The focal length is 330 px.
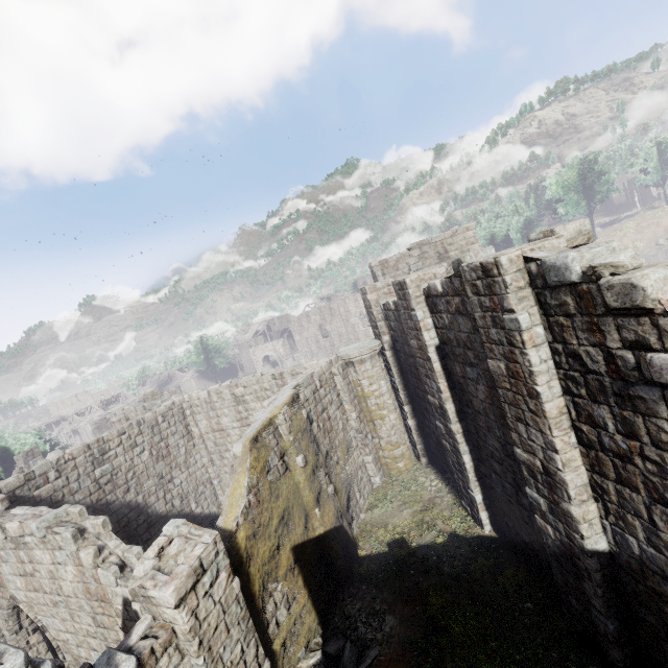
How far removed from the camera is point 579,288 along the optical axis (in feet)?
15.8

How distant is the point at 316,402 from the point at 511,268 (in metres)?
8.83

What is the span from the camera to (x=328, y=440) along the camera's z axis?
42.1 ft

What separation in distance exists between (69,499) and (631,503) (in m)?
17.4

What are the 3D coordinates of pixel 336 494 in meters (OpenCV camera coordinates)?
(0.10, 5.93, 12.37)

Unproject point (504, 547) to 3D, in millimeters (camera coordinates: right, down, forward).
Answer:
(5030, 6291, 9844)

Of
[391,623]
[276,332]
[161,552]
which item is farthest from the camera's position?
[276,332]

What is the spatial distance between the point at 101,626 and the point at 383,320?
12875mm

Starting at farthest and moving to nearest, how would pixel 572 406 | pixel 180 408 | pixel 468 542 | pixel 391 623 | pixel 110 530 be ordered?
pixel 180 408, pixel 468 542, pixel 391 623, pixel 110 530, pixel 572 406

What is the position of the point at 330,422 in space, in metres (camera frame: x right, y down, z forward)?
(-0.15, 3.51, 13.30)

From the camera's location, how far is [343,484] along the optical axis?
13023mm

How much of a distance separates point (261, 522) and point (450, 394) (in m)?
6.35

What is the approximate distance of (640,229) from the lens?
151ft

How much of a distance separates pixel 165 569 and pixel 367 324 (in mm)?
60589

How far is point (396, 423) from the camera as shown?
50.8 feet

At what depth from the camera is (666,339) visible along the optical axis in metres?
3.94

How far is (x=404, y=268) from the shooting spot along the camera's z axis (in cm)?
2603

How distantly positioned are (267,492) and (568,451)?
7.08 metres

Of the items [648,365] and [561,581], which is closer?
[648,365]

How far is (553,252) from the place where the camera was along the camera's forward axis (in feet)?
18.0

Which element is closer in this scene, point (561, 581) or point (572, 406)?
point (572, 406)

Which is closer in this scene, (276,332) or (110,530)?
(110,530)

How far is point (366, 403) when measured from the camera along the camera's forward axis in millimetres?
15383
